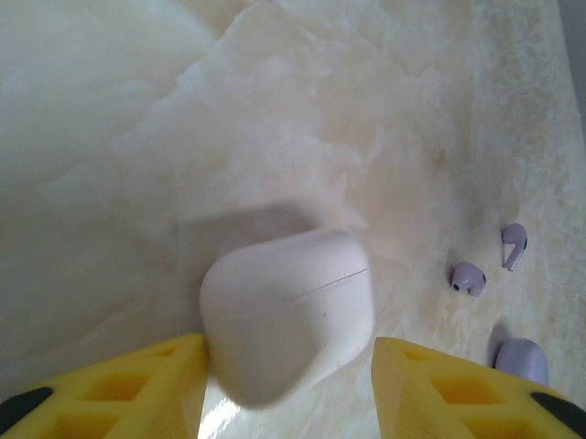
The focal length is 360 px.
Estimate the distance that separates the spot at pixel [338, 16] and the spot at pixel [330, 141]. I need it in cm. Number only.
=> 5.6
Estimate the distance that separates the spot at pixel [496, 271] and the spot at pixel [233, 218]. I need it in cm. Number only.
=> 20.6
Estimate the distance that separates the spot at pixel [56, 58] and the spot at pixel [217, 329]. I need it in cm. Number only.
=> 7.4
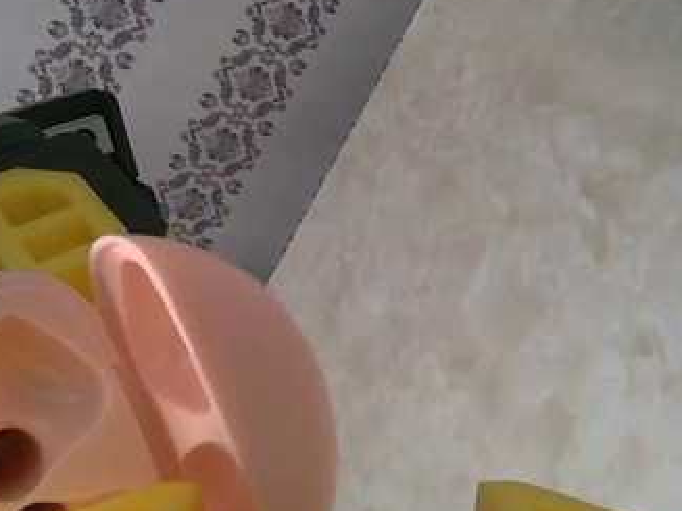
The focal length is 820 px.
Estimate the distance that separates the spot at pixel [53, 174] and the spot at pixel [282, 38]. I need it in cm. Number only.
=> 57.0
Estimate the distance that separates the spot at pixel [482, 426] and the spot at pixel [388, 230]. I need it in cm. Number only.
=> 18.2
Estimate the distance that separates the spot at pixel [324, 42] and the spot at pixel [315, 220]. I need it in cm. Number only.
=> 16.0
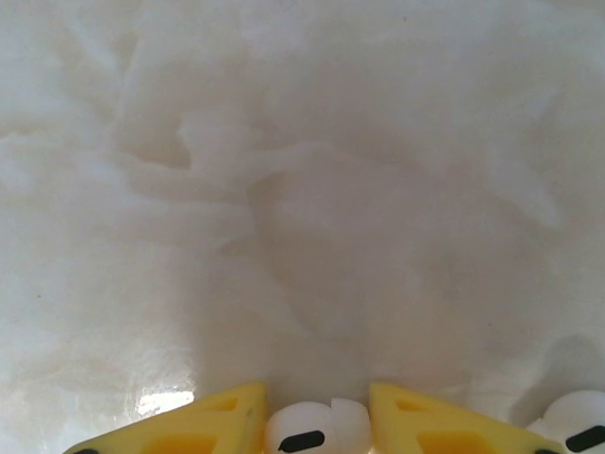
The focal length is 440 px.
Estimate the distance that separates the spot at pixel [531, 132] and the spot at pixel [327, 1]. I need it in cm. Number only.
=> 4.2
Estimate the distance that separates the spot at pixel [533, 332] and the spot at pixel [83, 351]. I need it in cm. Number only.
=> 9.3
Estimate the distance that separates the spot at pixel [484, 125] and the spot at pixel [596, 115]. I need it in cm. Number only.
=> 2.0
